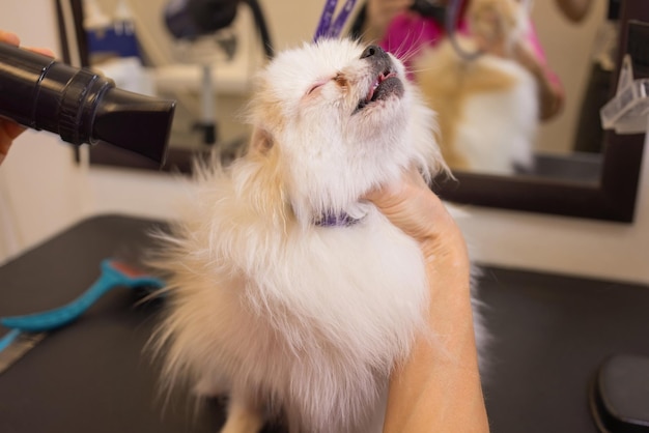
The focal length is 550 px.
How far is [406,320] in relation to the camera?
520 mm

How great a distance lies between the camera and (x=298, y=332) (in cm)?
51

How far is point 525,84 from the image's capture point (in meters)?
0.98

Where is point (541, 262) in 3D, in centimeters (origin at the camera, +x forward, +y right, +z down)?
(99, 39, 8)

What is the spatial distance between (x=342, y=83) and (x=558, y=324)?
0.52 meters

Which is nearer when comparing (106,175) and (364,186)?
(364,186)

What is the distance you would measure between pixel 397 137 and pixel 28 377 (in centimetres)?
54

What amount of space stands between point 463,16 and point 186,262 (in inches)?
26.6

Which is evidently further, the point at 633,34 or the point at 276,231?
the point at 633,34

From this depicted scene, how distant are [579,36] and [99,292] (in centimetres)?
87

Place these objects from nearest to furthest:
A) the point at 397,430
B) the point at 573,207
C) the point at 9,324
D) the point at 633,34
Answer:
the point at 397,430 < the point at 633,34 < the point at 9,324 < the point at 573,207

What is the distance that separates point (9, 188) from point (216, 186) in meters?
0.89

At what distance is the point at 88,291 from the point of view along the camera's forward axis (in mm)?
840

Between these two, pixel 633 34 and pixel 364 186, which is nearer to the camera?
pixel 364 186

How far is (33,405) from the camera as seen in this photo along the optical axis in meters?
0.64

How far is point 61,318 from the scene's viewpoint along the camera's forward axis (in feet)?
2.58

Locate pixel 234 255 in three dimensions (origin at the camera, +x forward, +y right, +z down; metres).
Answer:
(0.52, -0.08, 0.04)

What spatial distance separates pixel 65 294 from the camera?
0.86 meters

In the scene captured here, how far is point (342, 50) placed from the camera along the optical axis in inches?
21.9

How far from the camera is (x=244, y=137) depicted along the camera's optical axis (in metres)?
1.04

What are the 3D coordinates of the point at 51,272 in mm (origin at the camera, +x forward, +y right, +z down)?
(925, -458, 95)

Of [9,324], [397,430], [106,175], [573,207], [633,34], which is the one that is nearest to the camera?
[397,430]

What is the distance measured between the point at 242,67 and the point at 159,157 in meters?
0.71
